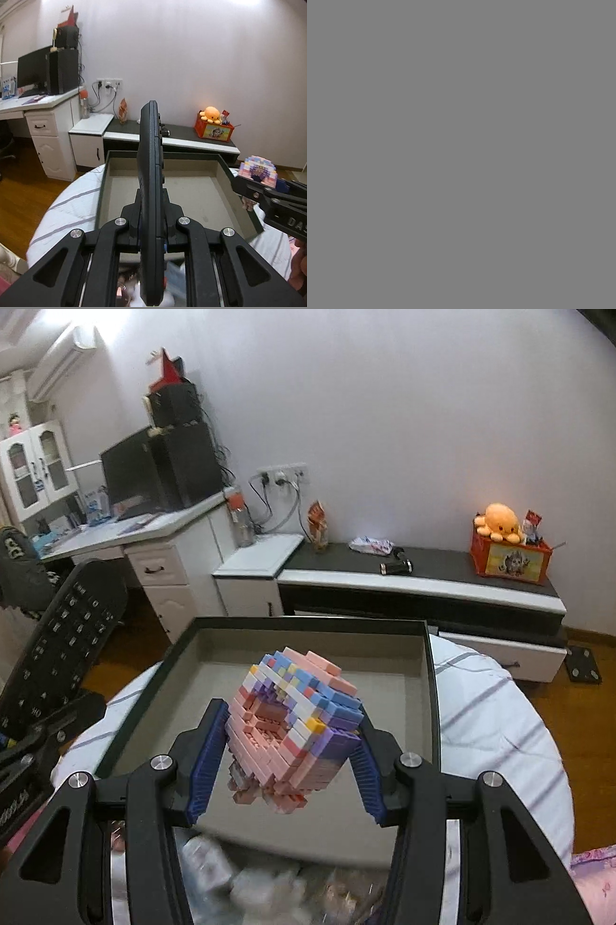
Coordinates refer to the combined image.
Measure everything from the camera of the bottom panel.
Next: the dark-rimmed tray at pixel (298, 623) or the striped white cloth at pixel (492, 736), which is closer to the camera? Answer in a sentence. Measured from the camera, the closer of the dark-rimmed tray at pixel (298, 623) and the striped white cloth at pixel (492, 736) is the striped white cloth.
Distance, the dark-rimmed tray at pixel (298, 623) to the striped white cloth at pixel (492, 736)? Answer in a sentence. A string stretched from the dark-rimmed tray at pixel (298, 623) to the striped white cloth at pixel (492, 736) would measure 24.0 cm.
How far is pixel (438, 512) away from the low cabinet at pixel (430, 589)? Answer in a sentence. The distance of pixel (438, 512) from the low cabinet at pixel (430, 589) is about 41.5 cm.
